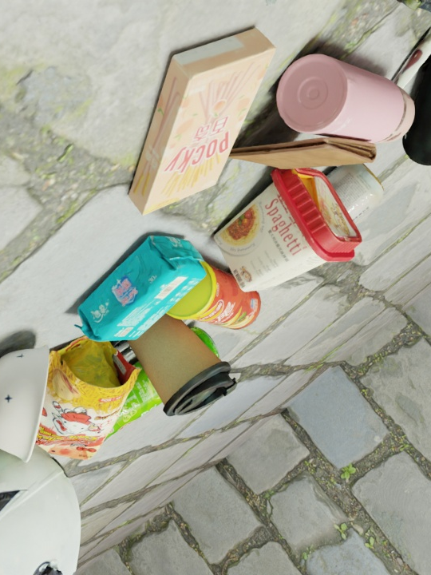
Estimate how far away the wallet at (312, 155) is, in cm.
69.1
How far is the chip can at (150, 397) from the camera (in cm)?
103.3
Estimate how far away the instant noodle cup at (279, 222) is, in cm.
81.6
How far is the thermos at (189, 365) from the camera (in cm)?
85.1
